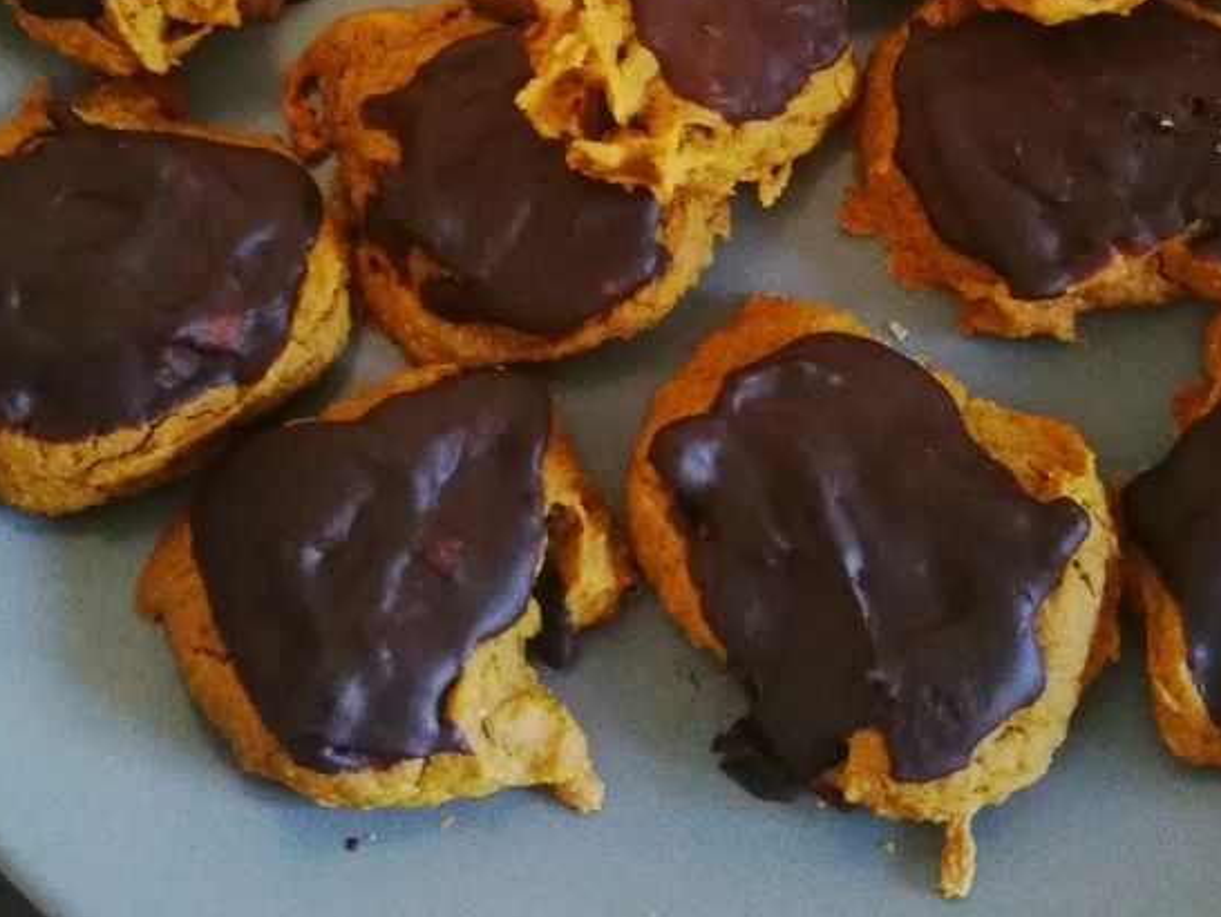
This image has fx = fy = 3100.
### Please give distance of the cookie with exposed orange dough at (875,566) from the point at (193,188). Reply in plain English.
My estimate is 10.4 centimetres.

### Estimate how far from the lens the point at (752,417) is. Reply in plain English.
Roughly 40.7 centimetres.

### How far does the point at (193,188) lie from the point of view of this shot? Reply in plain English.
Roughly 41.8 centimetres.

### How far is the cookie with exposed orange dough at (875,566) from me, looking through this camera? Reply in plain English.
That's 39.9 centimetres.

### Measure how far the point at (1009,826) and the point at (32,750) are from each other. Reply in plain English.
Straight line: 12.8 centimetres.

### How far does the point at (32,750) lie from the point of view of this shot? Reply in plain English.
40.7 centimetres from the camera.

